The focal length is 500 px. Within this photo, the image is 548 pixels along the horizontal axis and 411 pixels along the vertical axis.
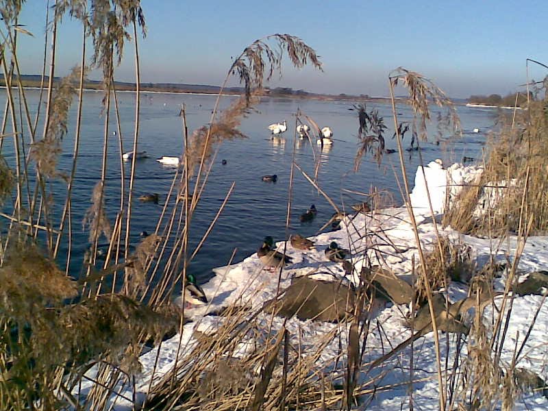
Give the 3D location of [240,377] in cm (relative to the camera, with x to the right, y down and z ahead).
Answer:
(-9, 47, 136)

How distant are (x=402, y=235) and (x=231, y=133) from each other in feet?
20.8

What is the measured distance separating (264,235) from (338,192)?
404cm

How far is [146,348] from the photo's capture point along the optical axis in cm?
434

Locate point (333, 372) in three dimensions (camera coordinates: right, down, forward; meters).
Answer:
(0.27, 0.74, 2.19)

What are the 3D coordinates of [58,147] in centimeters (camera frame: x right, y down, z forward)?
(-66, -18, 153)

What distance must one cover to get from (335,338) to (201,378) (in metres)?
1.42

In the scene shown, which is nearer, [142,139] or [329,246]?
[329,246]

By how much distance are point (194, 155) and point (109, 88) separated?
1.43 ft

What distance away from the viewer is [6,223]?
7.75 ft

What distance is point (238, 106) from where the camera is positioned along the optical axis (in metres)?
2.07

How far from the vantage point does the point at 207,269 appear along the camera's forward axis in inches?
318

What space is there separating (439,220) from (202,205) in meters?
5.53

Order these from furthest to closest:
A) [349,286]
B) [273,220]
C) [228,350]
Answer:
1. [273,220]
2. [228,350]
3. [349,286]

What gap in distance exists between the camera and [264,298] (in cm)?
514

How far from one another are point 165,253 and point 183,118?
645 cm

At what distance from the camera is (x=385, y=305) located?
5.11 meters

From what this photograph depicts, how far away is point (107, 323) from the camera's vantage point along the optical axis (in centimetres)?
101

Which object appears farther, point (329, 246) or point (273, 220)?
point (273, 220)

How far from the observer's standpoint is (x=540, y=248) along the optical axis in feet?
23.0

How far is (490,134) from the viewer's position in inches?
351

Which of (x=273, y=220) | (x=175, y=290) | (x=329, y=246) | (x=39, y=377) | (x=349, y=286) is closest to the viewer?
(x=39, y=377)

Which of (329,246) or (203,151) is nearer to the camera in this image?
(203,151)
